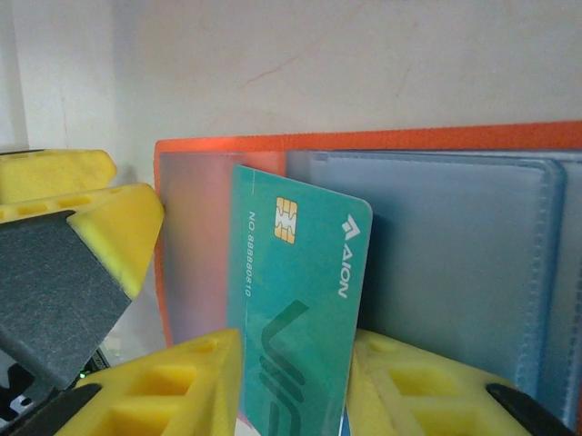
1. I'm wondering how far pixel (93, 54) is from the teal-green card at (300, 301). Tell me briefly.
23.1 cm
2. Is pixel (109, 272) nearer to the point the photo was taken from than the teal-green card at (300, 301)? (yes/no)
No.
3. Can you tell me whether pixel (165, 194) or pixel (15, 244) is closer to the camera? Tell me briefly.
It looks like pixel (15, 244) is nearer.
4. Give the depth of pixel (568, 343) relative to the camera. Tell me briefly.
Maybe 6.3 cm.
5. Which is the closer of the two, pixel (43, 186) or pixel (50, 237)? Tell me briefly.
Pixel (50, 237) sits closer.
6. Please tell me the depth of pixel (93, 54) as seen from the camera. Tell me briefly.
23.2 cm, roughly.
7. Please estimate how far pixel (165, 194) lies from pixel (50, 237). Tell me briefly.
I get 7.1 cm.
